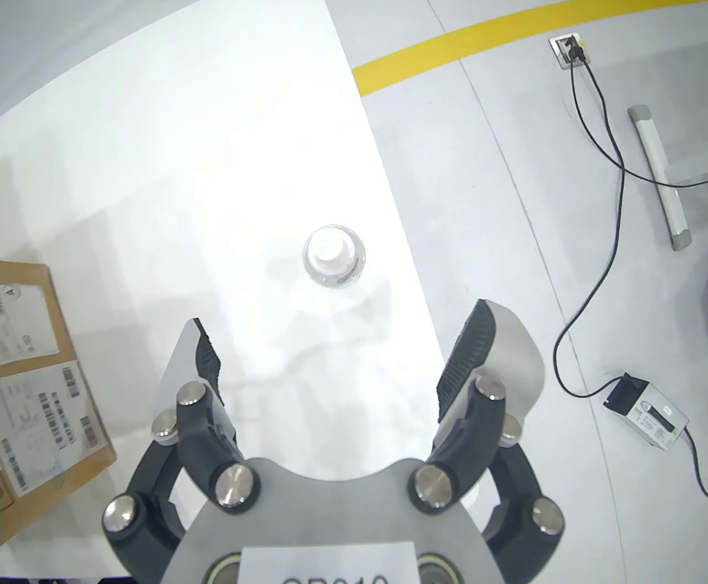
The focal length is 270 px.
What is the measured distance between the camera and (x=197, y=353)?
0.101 m

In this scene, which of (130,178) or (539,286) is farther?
(539,286)

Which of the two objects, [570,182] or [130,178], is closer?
[130,178]

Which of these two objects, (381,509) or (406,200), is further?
(406,200)

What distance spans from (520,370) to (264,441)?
0.883 ft

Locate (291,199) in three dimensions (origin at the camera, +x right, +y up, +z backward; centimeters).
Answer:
(-5.1, 9.6, -26.5)

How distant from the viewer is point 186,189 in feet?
0.886

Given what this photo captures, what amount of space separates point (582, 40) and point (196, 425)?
4.787 feet

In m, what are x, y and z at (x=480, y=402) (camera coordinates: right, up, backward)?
(0.038, -0.029, -0.074)

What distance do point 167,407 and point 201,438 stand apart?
0.025 meters

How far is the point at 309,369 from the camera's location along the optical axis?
273 mm

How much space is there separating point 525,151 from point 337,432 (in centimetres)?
99.1

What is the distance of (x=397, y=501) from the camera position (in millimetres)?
62

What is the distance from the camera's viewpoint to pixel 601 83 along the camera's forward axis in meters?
0.779

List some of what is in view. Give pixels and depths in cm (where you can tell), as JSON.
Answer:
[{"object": "black cable", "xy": [621, 185]}, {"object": "clear bottle", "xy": [333, 263]}, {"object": "table", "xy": [167, 167], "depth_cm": 27.0}]

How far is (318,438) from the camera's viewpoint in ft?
0.903

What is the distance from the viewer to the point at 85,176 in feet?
0.903

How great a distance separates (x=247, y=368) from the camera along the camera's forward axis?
27.7cm
